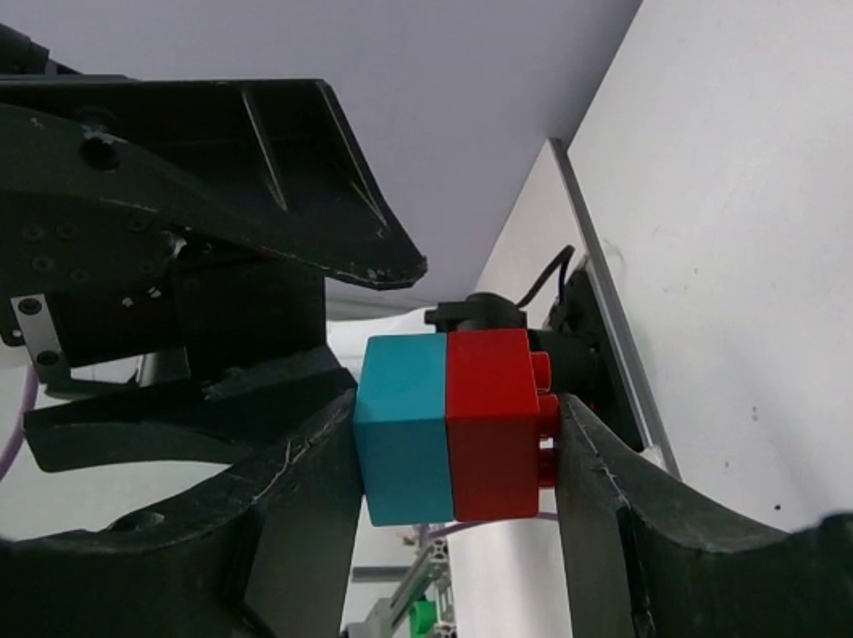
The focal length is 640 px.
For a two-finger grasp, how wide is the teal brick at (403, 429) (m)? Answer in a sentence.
To grasp the teal brick at (403, 429), the gripper must open about 0.019 meters.

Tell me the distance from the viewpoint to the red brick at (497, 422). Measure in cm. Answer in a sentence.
The red brick at (497, 422) is at a depth of 12.7 centimeters.

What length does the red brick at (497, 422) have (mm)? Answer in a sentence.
In the real world, the longest dimension of the red brick at (497, 422) is about 42 millimeters.

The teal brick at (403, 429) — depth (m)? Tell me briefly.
The depth of the teal brick at (403, 429) is 0.127 meters.

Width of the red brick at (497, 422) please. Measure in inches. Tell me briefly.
The red brick at (497, 422) is approximately 0.7 inches in width.

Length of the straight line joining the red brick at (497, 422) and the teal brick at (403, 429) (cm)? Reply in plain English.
Straight-line distance, the red brick at (497, 422) to the teal brick at (403, 429): 1.9 centimeters.

